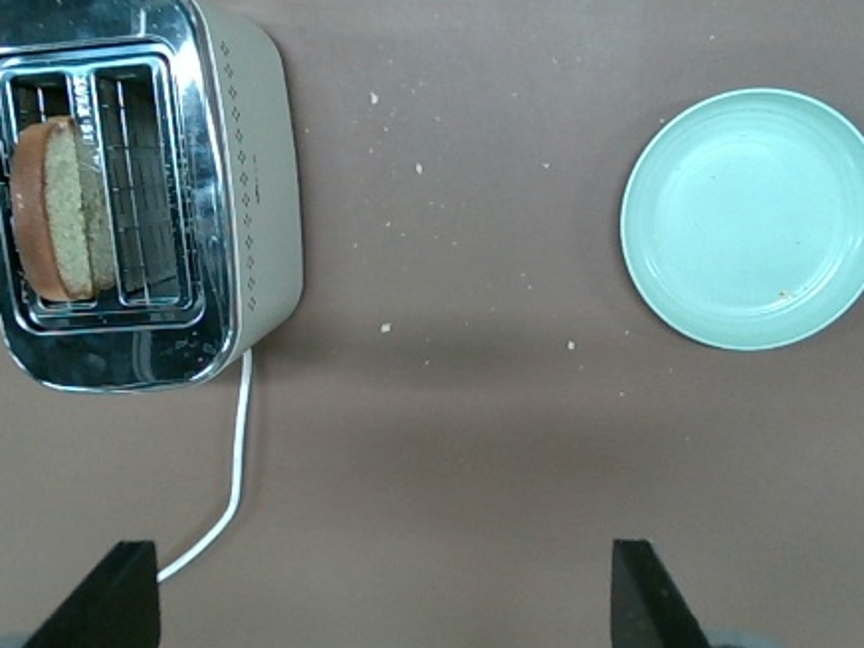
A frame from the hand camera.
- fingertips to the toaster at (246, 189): 35 cm.
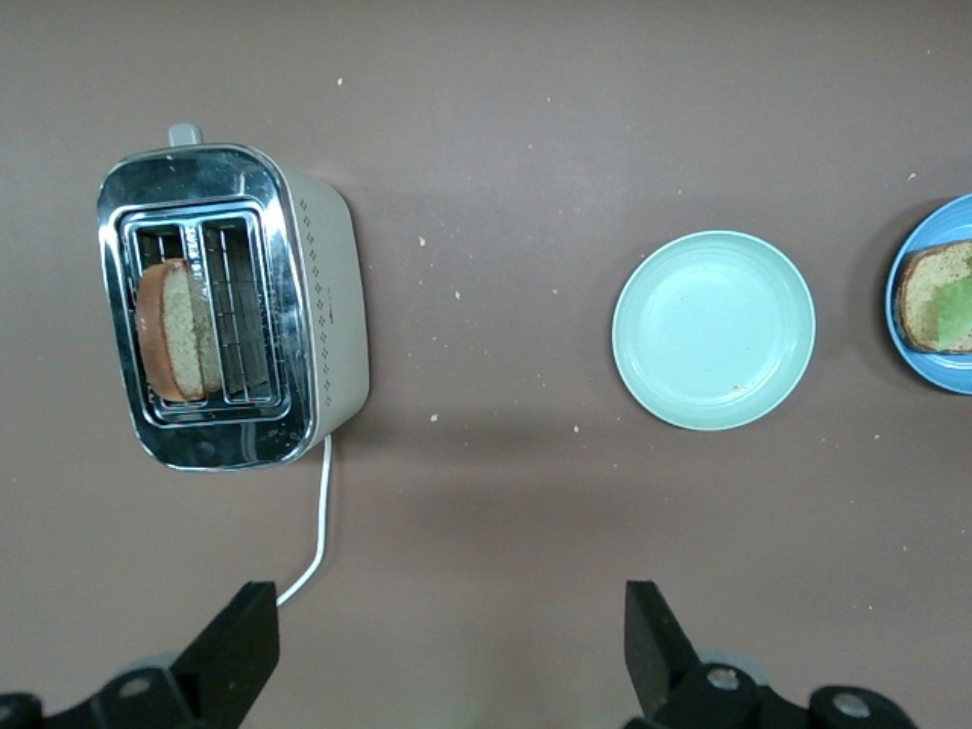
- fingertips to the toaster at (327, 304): 37 cm.
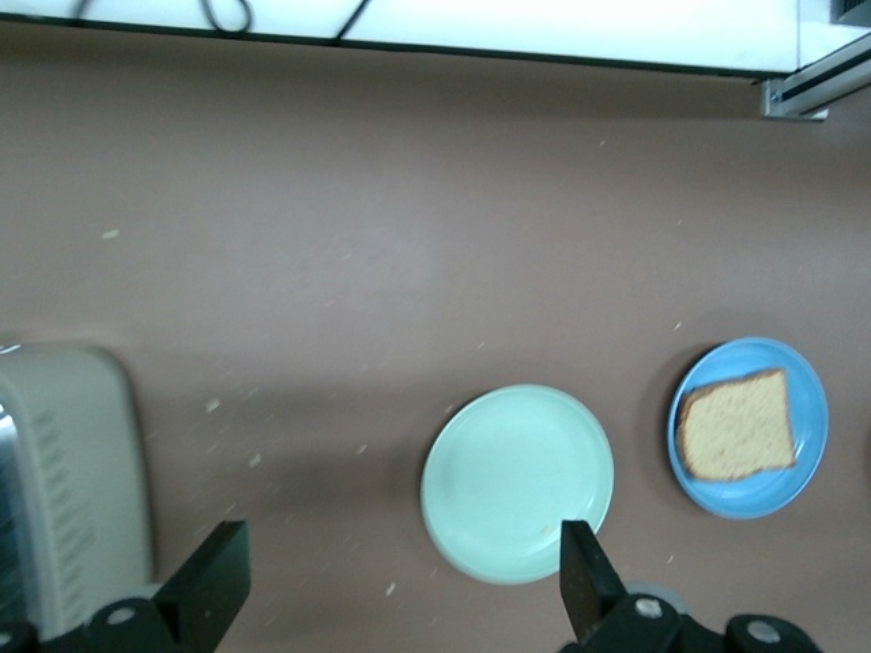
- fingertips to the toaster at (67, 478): 30 cm.
